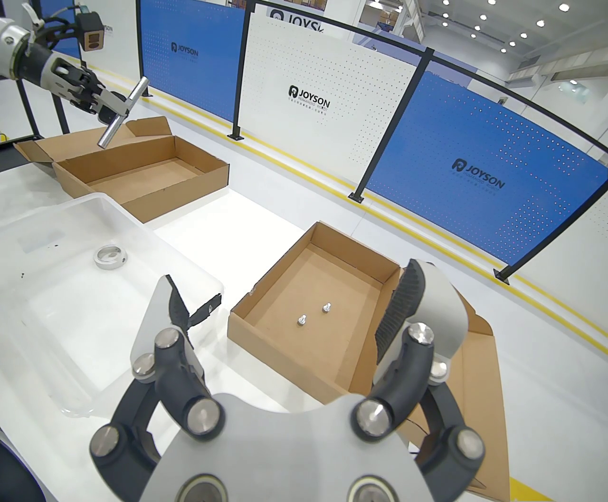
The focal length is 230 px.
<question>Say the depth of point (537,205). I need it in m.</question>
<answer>1.47 m.</answer>
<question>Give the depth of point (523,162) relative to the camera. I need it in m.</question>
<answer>1.40 m.</answer>
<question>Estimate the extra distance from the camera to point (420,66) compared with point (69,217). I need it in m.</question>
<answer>1.01 m.</answer>
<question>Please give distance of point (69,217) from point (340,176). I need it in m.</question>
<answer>1.93 m.</answer>
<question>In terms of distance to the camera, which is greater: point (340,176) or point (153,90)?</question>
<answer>Point (153,90).</answer>
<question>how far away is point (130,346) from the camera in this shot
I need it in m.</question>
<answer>0.31 m.</answer>
